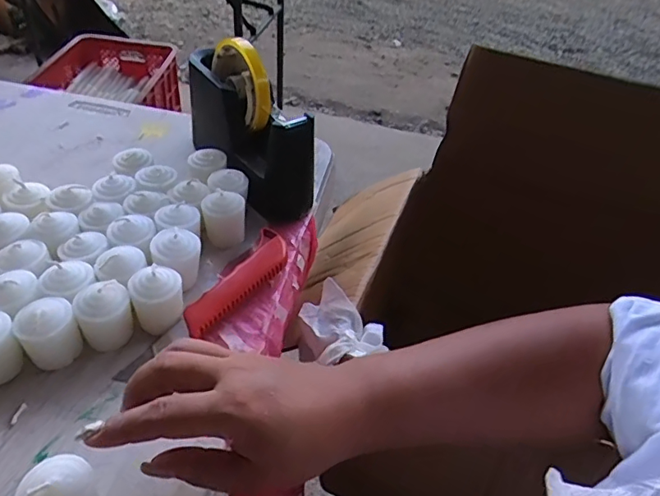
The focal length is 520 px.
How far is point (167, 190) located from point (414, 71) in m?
2.503

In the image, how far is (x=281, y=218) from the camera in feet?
1.671

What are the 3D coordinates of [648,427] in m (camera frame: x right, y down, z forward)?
(0.165, 0.093, 0.270)

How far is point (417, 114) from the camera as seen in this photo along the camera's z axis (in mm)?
2377

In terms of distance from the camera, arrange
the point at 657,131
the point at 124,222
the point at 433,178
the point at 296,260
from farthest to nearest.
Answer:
1. the point at 433,178
2. the point at 657,131
3. the point at 296,260
4. the point at 124,222

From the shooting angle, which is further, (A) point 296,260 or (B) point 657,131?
(B) point 657,131

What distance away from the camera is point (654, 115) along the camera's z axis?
56.6 cm

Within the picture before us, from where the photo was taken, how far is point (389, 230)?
1.869 ft

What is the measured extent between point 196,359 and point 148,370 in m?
0.025

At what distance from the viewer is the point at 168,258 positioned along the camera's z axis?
41.0cm

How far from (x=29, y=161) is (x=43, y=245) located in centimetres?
20.0

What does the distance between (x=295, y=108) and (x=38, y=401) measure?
218.7 cm

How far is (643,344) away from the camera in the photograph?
301mm

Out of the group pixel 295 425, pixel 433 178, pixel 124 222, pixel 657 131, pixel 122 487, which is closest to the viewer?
pixel 295 425

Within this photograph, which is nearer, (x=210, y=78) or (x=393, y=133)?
(x=210, y=78)

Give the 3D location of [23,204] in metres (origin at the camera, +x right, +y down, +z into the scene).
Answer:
(-0.269, -0.039, 0.458)

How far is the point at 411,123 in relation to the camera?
2.351 meters

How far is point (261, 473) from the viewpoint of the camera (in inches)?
10.73

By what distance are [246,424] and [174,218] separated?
0.751ft

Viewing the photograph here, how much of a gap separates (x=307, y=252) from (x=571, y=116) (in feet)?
1.228

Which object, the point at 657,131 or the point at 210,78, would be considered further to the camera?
the point at 657,131

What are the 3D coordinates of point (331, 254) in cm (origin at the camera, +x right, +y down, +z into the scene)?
(0.1, 0.8, 62.8)

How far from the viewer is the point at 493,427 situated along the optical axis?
1.062 feet
